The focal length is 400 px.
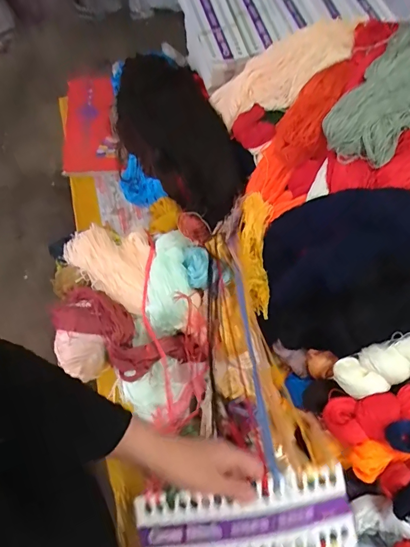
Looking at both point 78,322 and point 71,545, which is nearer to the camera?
point 71,545

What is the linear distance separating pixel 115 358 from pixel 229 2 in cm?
88.9

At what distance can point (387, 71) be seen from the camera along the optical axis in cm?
65.2

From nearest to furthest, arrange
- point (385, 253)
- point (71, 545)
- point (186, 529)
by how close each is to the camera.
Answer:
point (71, 545) < point (186, 529) < point (385, 253)

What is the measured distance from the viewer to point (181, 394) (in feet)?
2.625

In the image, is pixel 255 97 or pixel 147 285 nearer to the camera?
pixel 147 285

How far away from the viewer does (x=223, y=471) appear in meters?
0.430

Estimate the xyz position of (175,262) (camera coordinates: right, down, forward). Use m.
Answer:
(-0.056, -0.021, 0.770)

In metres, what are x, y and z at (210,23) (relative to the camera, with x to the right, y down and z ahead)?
(0.014, -0.576, 0.922)

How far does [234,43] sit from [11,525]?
96.7 centimetres

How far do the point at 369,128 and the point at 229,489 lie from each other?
554mm

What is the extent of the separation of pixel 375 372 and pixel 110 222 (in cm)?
67.5

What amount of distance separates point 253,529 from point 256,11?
1071mm

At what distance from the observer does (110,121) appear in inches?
43.89

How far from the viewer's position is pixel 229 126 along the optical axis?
0.885 m

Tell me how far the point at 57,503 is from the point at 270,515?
227mm

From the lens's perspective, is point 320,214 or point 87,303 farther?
point 87,303

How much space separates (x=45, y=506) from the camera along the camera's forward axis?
14.46 inches

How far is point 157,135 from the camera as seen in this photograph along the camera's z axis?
1.053m

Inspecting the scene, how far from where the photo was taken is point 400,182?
0.634 metres

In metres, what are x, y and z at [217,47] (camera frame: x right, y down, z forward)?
(0.027, -0.507, 0.899)

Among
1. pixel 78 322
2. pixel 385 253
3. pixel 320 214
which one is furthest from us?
pixel 78 322

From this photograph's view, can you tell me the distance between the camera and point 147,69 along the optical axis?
3.457 feet
